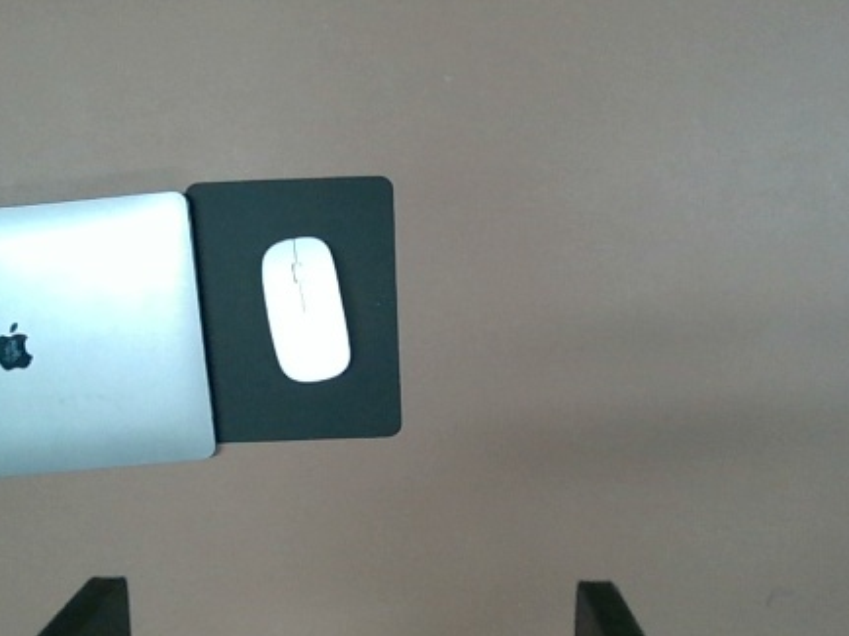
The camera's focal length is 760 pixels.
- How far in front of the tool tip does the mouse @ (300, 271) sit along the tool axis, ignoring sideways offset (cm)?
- 43.2 centimetres.
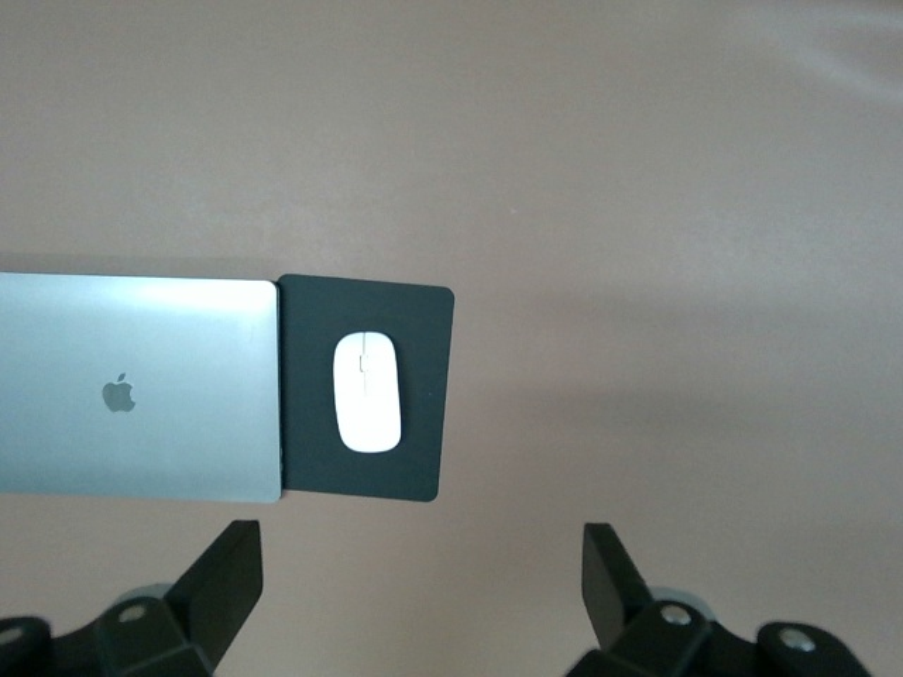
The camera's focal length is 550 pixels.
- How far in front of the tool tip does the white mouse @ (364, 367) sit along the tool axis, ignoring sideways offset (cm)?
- 33.4 centimetres.
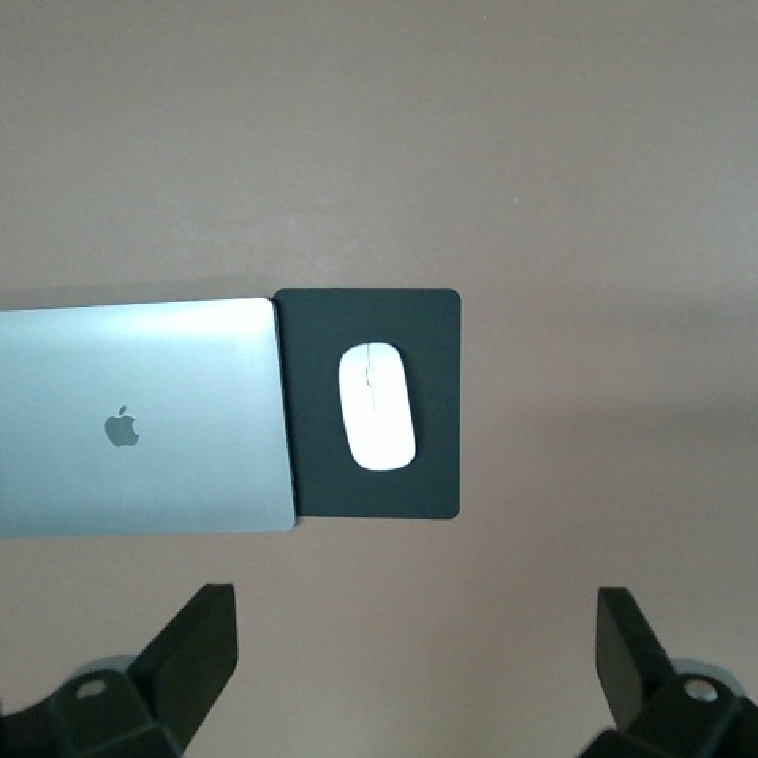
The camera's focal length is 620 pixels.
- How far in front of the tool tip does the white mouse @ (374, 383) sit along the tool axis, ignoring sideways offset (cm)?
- 36.7 centimetres.
